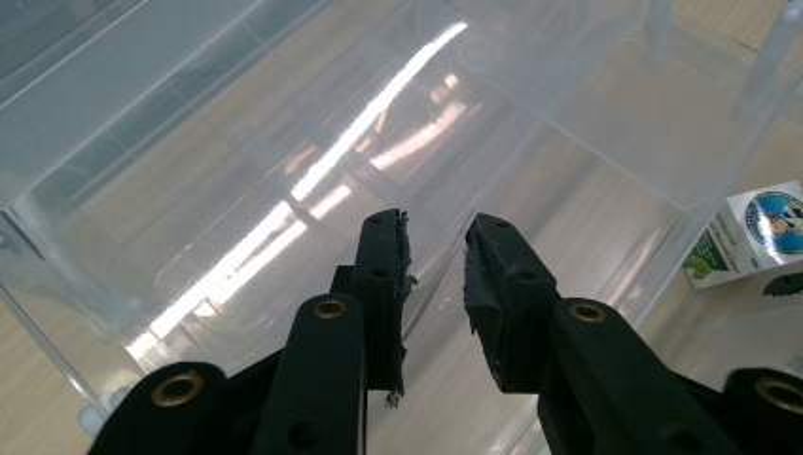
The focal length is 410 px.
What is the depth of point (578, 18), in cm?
37.0
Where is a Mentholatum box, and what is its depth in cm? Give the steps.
Pixel: (750, 241)
Opposite edges: (734, 196), (755, 272)
Size in pixels = √((755 − 734)² + (272 − 196)²) = 79 px
True size ≈ 4.6 cm
Depth = focal length × true size / size in pixels = 410 × 4.6 / 79 = 23.9 cm
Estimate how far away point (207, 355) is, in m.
0.27
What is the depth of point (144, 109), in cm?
33.0
